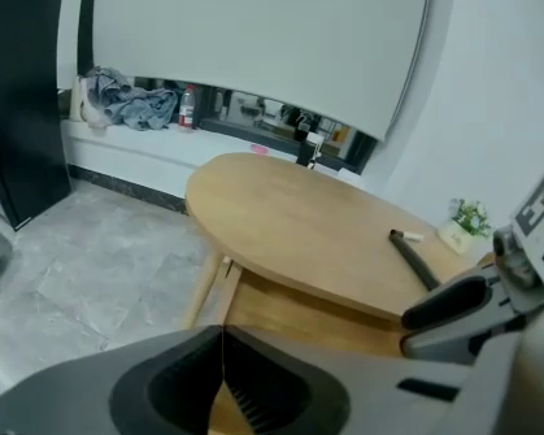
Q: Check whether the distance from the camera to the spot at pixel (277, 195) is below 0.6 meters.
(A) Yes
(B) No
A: A
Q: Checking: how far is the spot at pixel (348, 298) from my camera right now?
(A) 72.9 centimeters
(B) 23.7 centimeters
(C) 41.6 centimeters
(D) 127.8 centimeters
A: B
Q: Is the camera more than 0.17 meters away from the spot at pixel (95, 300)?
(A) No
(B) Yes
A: B
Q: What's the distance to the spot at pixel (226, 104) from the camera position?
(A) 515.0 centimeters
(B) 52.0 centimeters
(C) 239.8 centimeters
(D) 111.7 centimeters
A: D
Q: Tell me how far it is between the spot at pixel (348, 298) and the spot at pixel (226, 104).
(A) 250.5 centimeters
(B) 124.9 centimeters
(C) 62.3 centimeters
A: B
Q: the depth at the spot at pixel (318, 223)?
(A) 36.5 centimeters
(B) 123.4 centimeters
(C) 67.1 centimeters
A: A
